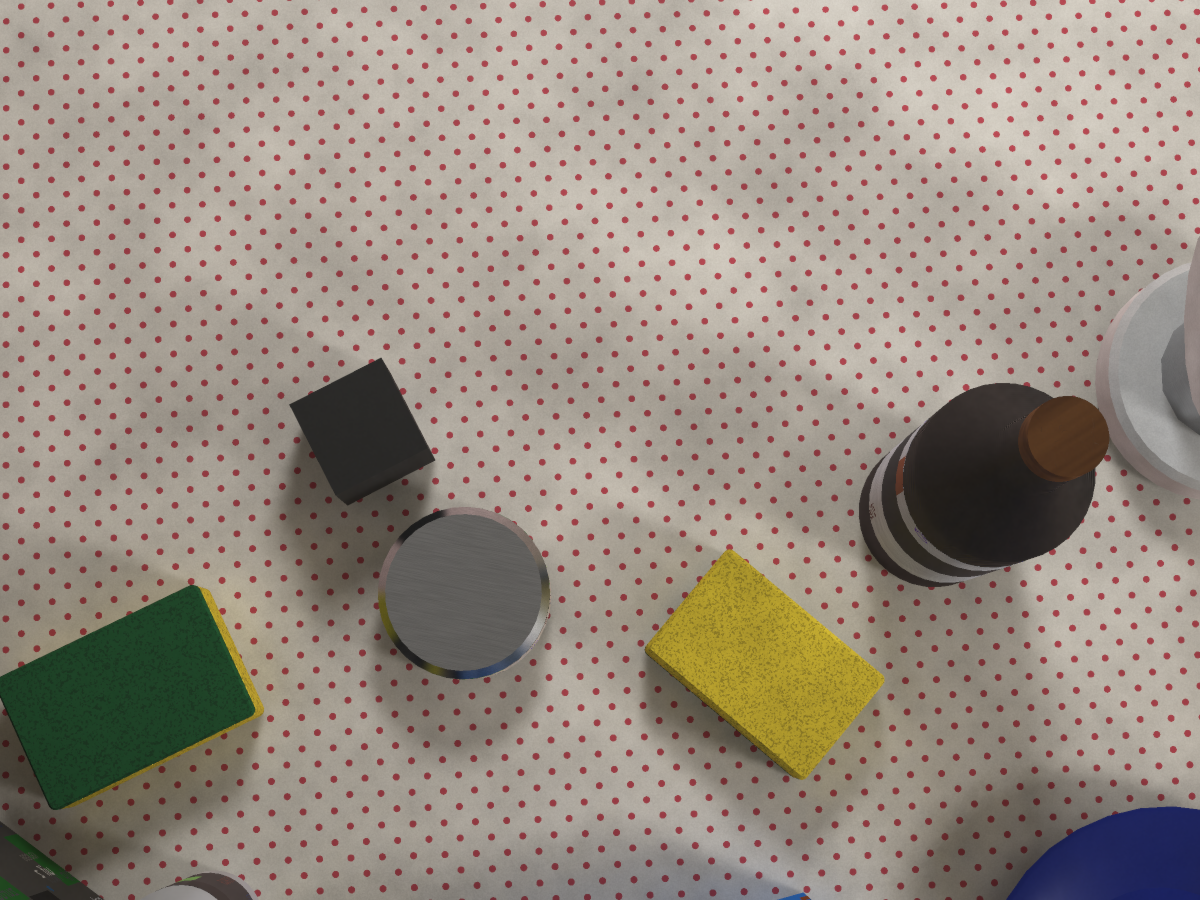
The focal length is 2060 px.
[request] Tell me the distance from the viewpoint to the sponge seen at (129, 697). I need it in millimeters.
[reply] 1006 millimeters.
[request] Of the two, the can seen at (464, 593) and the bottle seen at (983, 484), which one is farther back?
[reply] The can lies farther out.
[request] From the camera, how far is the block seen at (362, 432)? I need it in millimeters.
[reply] 1007 millimeters or so.
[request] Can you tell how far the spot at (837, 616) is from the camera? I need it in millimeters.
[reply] About 1047 millimeters from the camera.
